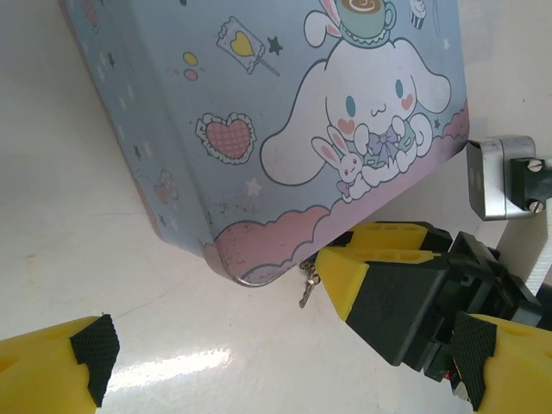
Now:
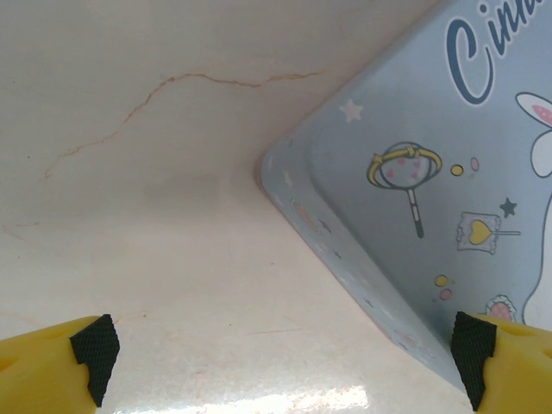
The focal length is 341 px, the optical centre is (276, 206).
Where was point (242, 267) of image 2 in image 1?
[85, 145]
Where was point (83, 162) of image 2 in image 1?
out of view
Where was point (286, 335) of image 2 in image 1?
[137, 220]
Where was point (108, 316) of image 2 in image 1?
on the gripper
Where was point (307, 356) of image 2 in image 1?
[159, 242]
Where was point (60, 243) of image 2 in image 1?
out of view
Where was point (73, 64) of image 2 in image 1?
out of view
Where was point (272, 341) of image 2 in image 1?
[121, 225]
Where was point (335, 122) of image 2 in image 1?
out of view
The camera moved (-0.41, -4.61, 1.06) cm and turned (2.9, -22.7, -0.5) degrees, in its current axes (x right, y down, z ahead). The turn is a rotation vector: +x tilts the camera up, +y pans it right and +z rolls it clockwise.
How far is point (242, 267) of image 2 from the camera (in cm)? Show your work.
Match in image 1: (85, 145)
Lens distortion: small
With the camera's turn undone = (85, 145) rotated by (-2.9, 22.7, 0.5) degrees = (238, 168)
Disparity in y = 168 - 267 = -99 px
Pixels from centre = 168 - 206 = -38 px
Depth = (focal length × move down - pixels from centre × move ahead) / disparity = (341 × (-4.61) - (-38) × 1.06) / (-99) = (-1572.01 - (-40.28)) / (-99) = -1531.73 / (-99) = 15.5 cm
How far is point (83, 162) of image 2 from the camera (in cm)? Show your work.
Match in image 1: out of view, so can't triangulate
Depth by eye ≈ 13.6 cm
